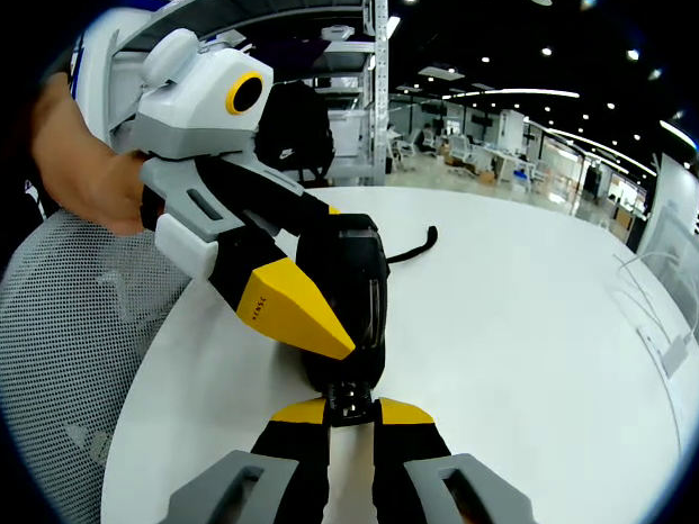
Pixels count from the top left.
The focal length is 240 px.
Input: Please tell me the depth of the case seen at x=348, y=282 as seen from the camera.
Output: 10.9 centimetres
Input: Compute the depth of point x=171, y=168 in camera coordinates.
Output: 8.7 centimetres
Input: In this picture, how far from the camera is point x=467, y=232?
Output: 30.7 centimetres
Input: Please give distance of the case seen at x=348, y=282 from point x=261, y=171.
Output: 10.3 centimetres
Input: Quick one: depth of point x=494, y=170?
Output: 350.7 centimetres
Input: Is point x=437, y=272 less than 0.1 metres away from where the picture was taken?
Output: no
